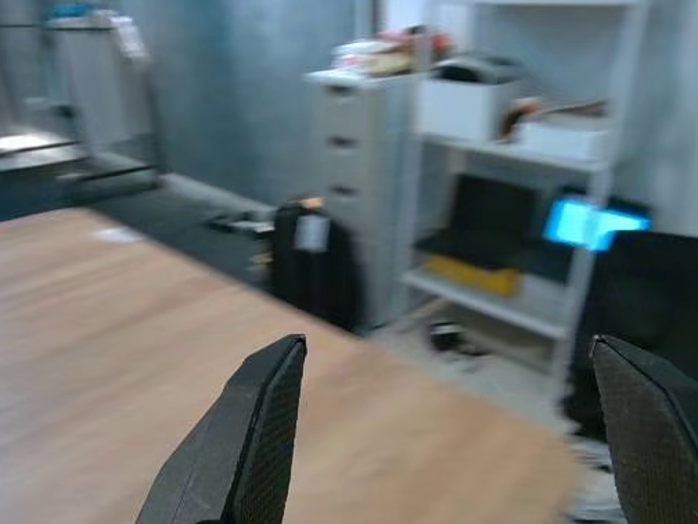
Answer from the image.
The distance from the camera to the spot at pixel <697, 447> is 6.8cm.
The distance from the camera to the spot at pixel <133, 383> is 39.0cm.
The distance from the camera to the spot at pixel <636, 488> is 8.4cm.
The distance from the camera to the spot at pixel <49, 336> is 45.3cm.
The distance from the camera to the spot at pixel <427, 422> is 34.6cm.
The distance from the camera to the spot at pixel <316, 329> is 45.0cm.
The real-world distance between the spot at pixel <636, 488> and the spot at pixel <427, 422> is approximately 27.0cm.
